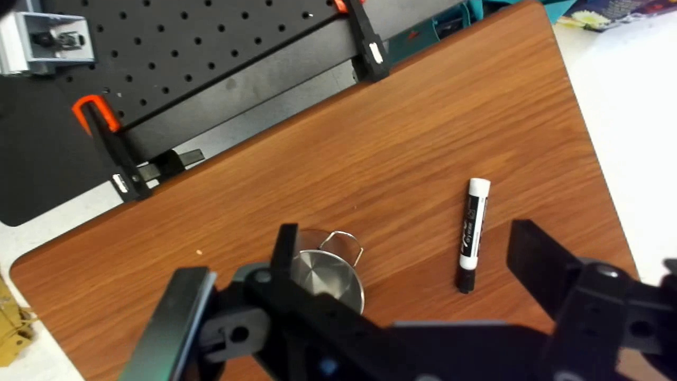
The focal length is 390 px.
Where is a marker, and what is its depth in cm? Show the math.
Position in the image: (478, 189)
Edges: (462, 292), (480, 178)
Size in pixels = √((480 − 462)² + (292 − 178)²) = 115 px
Actual size ≈ 12.3 cm
Depth = focal length × actual size / size in pixels = 390 × 12.3 / 115 = 41.7 cm
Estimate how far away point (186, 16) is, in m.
0.381
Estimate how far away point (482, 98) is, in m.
0.384
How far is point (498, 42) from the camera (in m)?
0.374
